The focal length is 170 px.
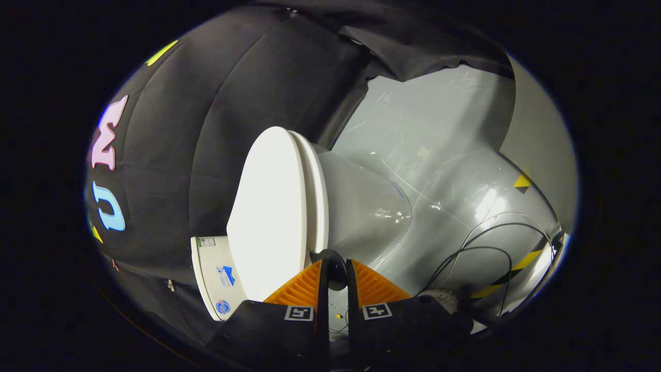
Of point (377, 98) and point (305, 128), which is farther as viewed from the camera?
point (305, 128)

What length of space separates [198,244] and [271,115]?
57.9cm

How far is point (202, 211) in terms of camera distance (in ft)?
1.994

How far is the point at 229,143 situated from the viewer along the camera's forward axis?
506mm

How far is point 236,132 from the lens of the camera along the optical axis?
1.623 ft

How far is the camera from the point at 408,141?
365mm

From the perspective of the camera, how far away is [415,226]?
1.055ft

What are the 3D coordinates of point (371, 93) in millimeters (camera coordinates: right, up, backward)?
(123, 387, -475)

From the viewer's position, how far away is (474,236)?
21.9 centimetres

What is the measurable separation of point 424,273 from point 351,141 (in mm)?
475

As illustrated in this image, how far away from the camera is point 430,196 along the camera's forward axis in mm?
307

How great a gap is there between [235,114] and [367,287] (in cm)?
63.8

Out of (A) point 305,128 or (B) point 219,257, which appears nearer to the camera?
(B) point 219,257

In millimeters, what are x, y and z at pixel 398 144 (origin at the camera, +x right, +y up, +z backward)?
(158, 138, -386)

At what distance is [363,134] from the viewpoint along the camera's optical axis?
1.605 ft

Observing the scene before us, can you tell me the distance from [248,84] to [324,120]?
13.45 inches

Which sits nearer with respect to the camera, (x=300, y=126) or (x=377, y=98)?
(x=377, y=98)
